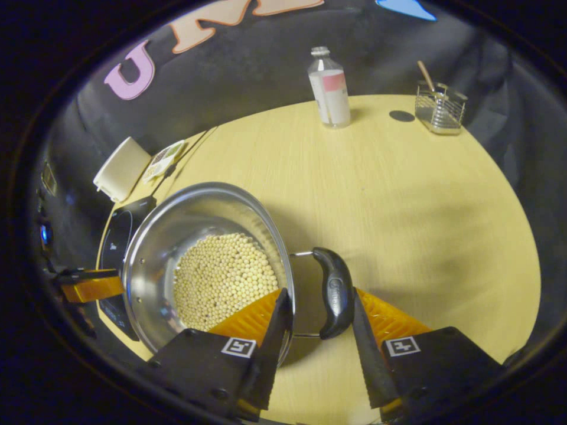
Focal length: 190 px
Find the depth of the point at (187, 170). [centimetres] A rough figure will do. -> Approximately 43 cm.
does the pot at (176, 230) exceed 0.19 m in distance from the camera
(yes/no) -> yes
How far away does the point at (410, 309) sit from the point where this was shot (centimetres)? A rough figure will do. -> Around 14 cm.
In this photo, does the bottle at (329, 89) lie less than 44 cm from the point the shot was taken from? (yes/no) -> yes
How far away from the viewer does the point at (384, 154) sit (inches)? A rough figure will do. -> About 10 in.
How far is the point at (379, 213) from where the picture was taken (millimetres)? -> Roughly 207 mm from the viewpoint.
